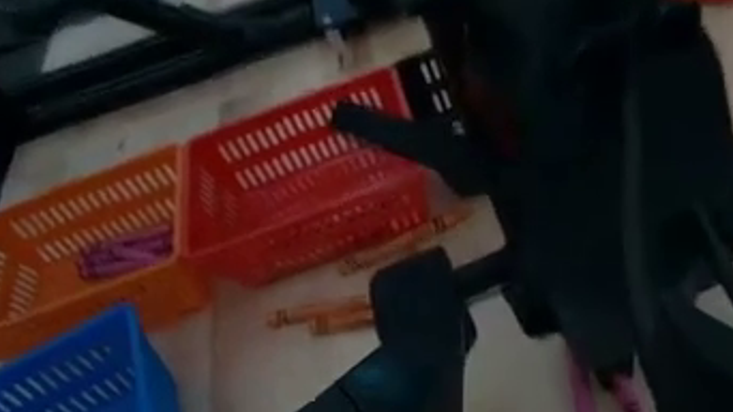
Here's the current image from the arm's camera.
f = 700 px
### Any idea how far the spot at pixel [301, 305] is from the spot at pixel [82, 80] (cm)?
37.3 centimeters

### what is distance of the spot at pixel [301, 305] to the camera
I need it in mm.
443 millimeters

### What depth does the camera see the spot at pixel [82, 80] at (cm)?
69.0 centimeters

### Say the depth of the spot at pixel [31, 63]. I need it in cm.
77.4 centimeters

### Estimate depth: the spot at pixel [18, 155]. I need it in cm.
66.9 centimeters

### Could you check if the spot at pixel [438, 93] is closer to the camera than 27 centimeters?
no

